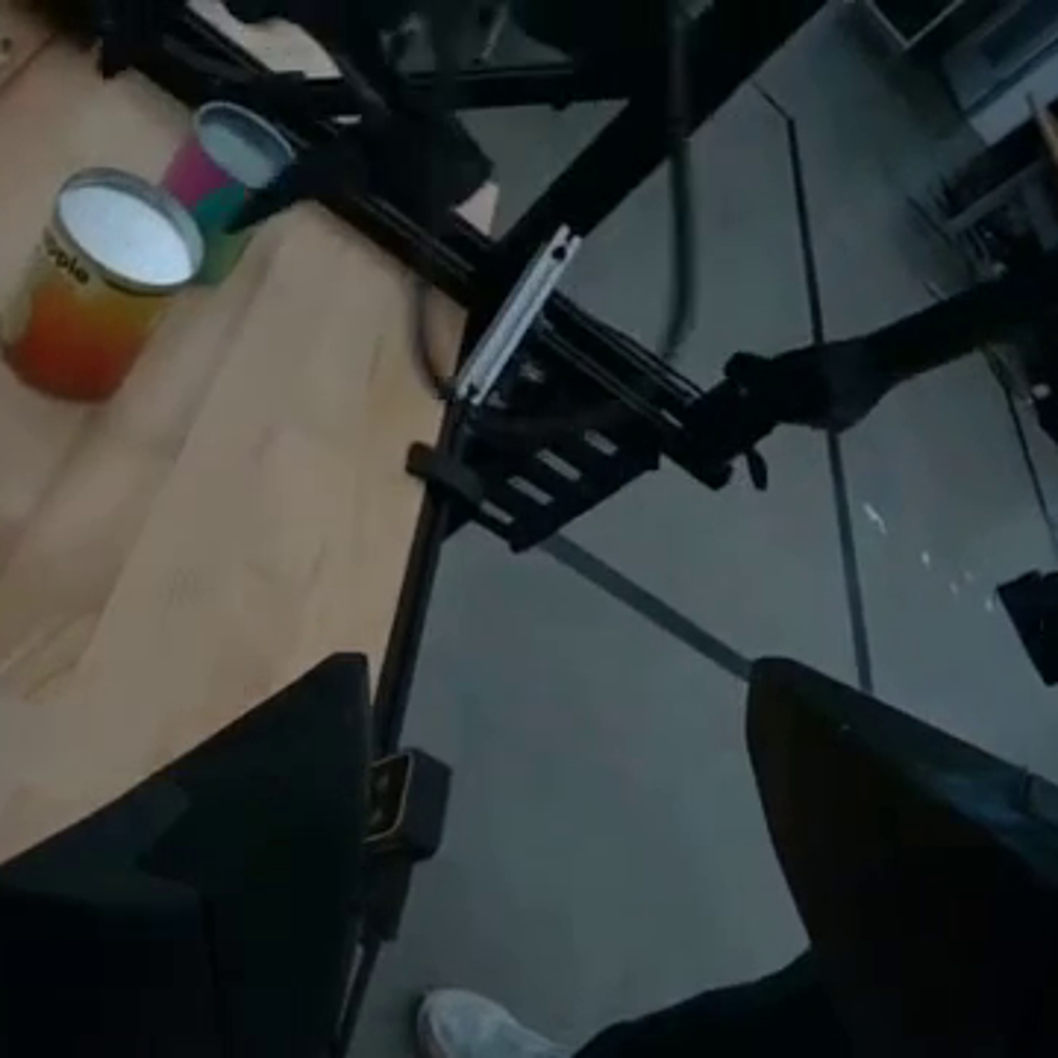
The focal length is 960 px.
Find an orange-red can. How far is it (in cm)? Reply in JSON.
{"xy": [121, 248], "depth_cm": 43.8}
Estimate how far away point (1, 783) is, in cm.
39.0
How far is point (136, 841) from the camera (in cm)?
6.2
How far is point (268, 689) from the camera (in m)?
0.49
